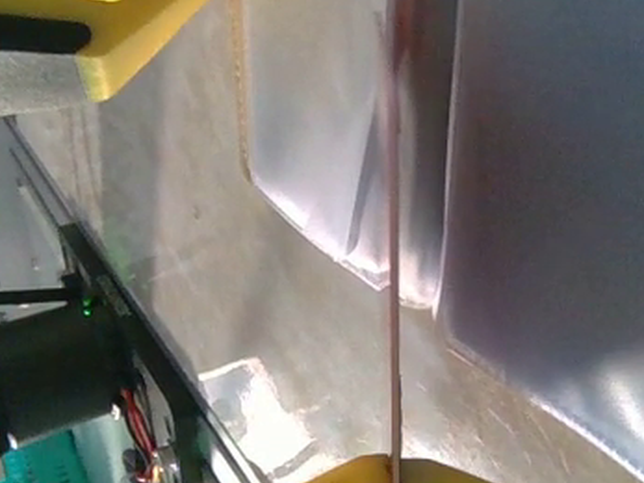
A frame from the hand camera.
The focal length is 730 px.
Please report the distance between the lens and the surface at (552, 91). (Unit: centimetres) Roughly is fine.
The surface at (552, 91) sits 9 centimetres from the camera.
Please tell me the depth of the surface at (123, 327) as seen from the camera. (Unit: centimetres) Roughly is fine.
The surface at (123, 327) lies at roughly 37 centimetres from the camera.
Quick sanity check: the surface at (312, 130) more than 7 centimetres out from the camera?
Yep
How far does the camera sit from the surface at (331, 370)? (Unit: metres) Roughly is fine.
The surface at (331, 370) is at a depth of 0.19 metres.
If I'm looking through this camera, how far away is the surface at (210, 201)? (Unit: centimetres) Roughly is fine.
The camera sees the surface at (210, 201) at a depth of 24 centimetres.
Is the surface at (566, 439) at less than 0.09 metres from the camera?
Nope
